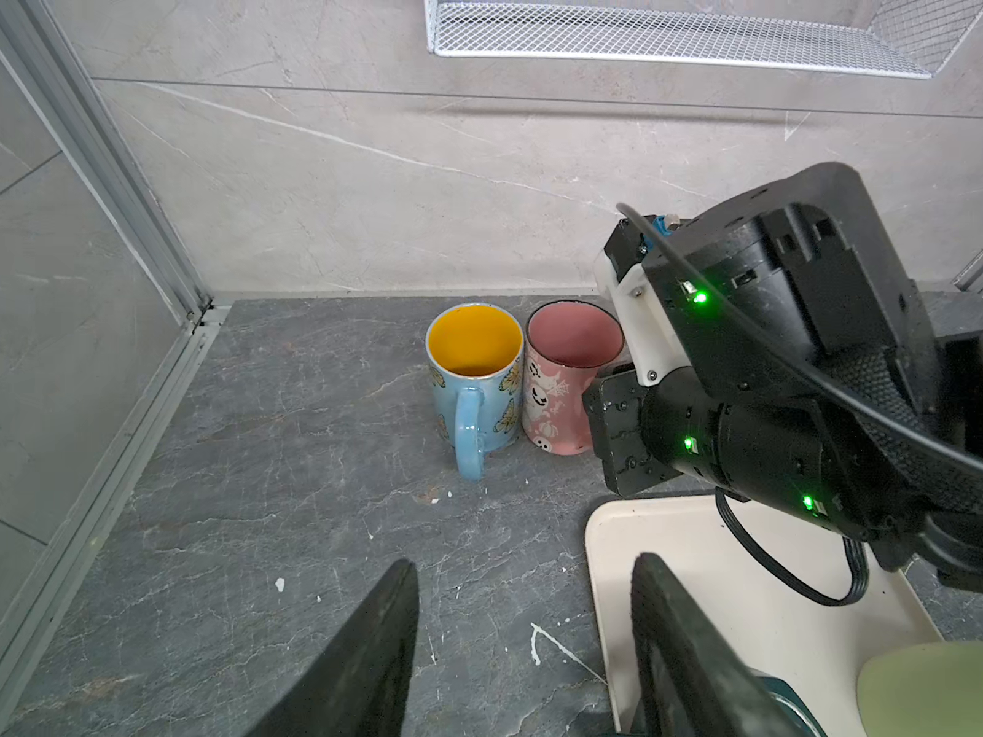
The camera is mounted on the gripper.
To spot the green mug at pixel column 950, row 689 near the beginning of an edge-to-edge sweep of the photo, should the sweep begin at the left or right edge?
Right
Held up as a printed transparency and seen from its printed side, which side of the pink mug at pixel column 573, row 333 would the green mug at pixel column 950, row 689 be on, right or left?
Right
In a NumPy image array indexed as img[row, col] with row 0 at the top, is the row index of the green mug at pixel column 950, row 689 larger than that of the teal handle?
Yes
